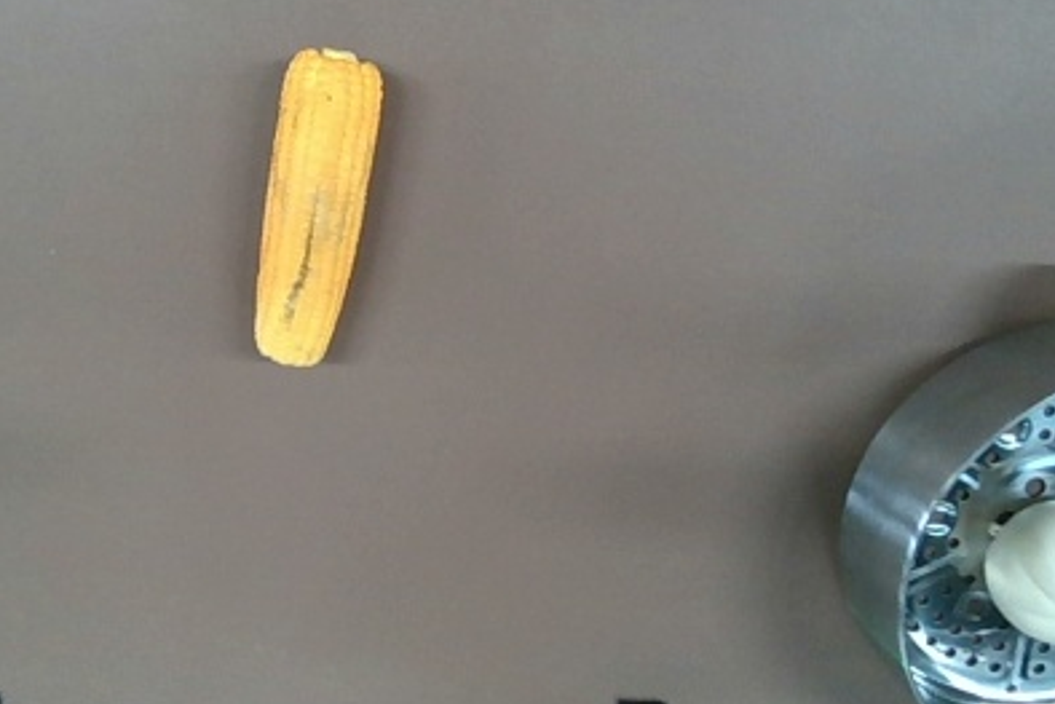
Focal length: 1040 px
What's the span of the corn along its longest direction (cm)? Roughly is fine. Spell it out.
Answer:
sixteen centimetres
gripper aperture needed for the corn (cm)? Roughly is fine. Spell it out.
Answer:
five centimetres
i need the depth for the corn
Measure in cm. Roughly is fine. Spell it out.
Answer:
forty-eight centimetres
